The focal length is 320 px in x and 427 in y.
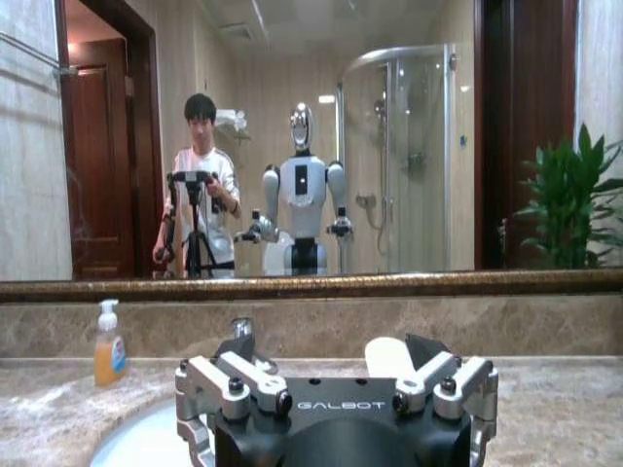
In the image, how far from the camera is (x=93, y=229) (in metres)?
2.26

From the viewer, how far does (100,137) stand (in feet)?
7.54

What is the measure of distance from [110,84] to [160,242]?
1.02 m

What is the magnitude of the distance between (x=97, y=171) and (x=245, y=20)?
4.860ft

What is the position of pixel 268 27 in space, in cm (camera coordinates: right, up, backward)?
(-42.8, 137.4, -280.4)

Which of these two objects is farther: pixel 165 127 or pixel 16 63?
pixel 165 127

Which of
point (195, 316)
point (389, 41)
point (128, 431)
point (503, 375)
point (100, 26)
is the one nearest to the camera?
point (128, 431)

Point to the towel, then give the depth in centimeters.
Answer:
(386, 355), 68.6 centimeters

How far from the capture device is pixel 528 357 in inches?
32.90

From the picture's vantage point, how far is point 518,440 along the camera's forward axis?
56.2 centimetres

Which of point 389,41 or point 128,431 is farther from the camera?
point 389,41

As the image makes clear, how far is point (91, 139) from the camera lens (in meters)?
2.30

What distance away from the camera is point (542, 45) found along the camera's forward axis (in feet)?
4.93

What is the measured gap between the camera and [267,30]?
2843 millimetres

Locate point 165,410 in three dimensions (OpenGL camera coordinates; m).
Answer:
(-0.340, -0.297, -0.707)

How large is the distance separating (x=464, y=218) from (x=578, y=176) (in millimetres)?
1377

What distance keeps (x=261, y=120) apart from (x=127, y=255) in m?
1.64

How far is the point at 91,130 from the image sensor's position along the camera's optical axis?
7.546 feet
